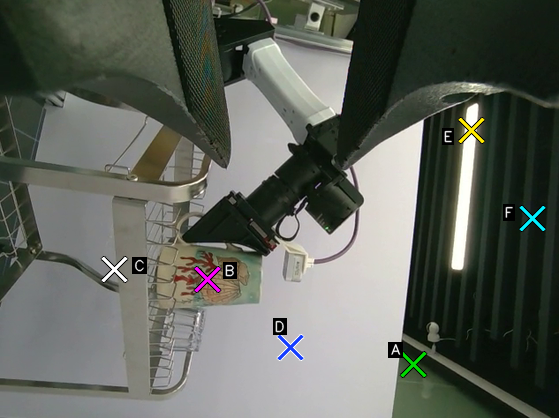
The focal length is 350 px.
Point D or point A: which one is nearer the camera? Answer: point D
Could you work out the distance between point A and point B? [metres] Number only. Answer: 2.36
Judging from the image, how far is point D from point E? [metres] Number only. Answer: 2.13
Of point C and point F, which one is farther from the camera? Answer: point F
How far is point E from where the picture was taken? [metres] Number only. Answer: 2.31
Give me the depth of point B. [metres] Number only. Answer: 0.47
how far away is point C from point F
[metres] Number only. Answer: 1.97
